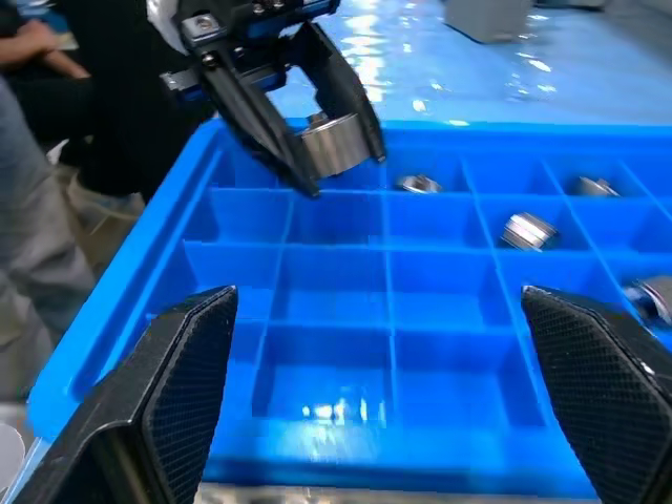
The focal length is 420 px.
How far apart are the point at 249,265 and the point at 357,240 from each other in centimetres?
7.6

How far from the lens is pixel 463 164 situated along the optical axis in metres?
0.273

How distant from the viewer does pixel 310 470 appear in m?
0.123

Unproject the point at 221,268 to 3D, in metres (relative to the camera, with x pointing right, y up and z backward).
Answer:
(-0.060, -0.008, -0.224)

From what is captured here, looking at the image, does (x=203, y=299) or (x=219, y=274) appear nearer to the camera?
(x=203, y=299)

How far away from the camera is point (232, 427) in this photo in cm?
12.8

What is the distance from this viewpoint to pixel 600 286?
0.206 metres

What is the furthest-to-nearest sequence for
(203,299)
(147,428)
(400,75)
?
(400,75)
(203,299)
(147,428)

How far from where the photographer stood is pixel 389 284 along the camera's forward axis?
20.7cm

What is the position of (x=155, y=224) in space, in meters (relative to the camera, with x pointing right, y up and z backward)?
(-0.087, 0.014, -0.203)

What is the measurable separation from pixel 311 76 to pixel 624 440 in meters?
0.188

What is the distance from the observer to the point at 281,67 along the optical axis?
0.201m

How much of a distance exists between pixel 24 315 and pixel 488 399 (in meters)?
0.874

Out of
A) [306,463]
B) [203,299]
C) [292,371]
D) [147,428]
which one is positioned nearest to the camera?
[147,428]

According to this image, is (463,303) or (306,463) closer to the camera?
(306,463)

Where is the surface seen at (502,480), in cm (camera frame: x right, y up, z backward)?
(5.0, -6.7, -12.1)

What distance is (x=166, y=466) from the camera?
0.205 ft

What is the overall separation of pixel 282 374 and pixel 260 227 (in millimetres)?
104

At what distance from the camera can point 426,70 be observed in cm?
52.6

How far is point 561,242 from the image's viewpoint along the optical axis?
0.778 ft

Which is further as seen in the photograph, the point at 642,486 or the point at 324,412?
the point at 324,412

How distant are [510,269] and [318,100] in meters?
0.132

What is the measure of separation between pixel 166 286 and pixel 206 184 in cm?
7.7
